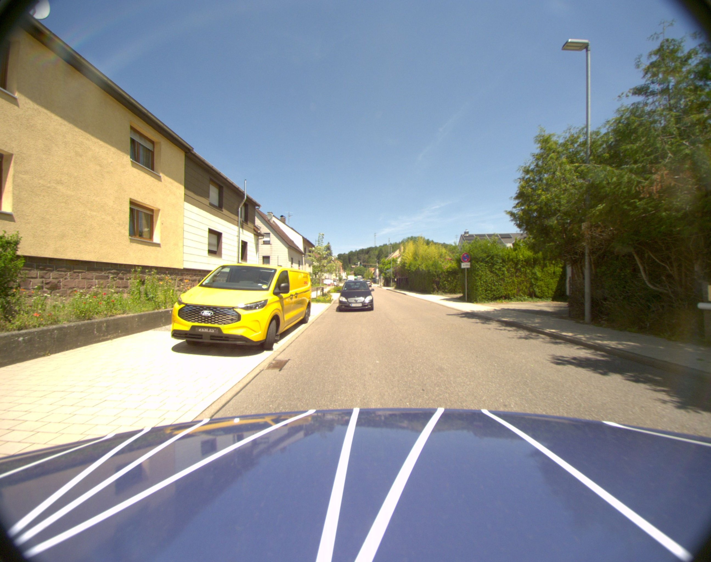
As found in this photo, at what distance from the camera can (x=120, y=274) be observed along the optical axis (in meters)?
8.76

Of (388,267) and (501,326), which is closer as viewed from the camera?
(501,326)

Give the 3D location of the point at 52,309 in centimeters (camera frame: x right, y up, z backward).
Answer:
(-675, -57, -553)

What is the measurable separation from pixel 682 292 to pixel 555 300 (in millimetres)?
9401

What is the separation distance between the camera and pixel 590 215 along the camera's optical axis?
20.1 feet

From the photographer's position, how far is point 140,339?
21.0ft

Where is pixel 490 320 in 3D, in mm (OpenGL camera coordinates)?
(4937, -1367, -9250)

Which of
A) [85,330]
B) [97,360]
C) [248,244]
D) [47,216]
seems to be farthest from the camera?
[248,244]

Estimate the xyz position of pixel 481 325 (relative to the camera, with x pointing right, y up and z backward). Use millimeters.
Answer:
(4346, -1443, -8690)

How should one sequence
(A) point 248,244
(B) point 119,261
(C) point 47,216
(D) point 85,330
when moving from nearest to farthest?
(D) point 85,330 < (C) point 47,216 < (B) point 119,261 < (A) point 248,244

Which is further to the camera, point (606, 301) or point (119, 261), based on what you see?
point (119, 261)

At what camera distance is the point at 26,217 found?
624cm

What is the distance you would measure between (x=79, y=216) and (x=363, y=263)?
56369mm

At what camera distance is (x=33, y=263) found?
6.43 meters

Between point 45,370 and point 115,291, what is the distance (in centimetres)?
494

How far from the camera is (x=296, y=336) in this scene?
24.9 ft

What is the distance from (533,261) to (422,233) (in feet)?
58.1

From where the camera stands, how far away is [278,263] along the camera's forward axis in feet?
98.5

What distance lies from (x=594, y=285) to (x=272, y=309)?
8890 mm

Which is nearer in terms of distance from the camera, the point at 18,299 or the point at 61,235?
the point at 18,299

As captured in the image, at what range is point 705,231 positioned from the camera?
14.7 ft

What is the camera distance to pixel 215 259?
47.5 ft

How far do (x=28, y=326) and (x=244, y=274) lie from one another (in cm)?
365
